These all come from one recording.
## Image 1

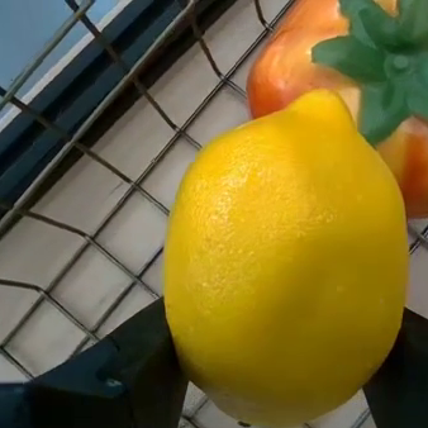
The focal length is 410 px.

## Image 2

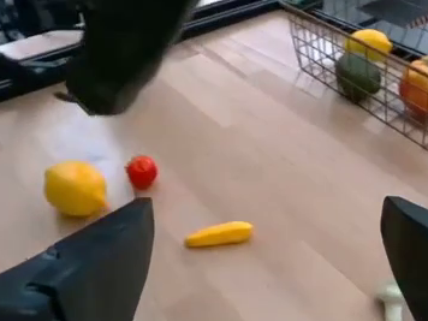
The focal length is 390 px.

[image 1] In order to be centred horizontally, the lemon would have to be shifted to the left.
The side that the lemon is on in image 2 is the left.
